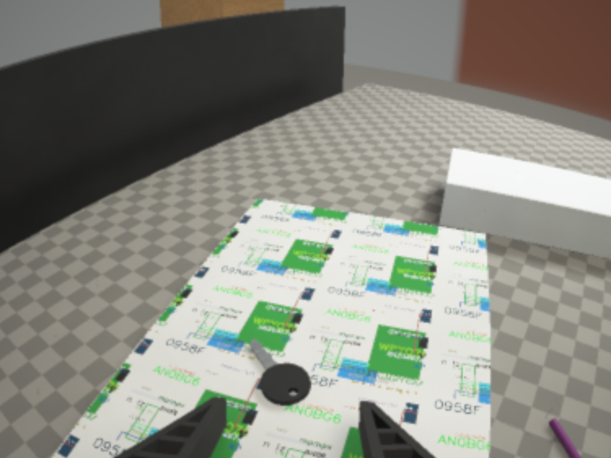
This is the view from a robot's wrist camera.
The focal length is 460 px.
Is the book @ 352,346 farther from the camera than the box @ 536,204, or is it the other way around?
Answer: The box.
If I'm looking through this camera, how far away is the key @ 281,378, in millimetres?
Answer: Approx. 180 mm.
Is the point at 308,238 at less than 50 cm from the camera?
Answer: Yes.
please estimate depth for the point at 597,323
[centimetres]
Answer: Approx. 24 cm.
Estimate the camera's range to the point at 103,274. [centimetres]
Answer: Approx. 28 cm.
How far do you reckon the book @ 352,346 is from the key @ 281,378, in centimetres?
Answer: Approx. 4 cm.
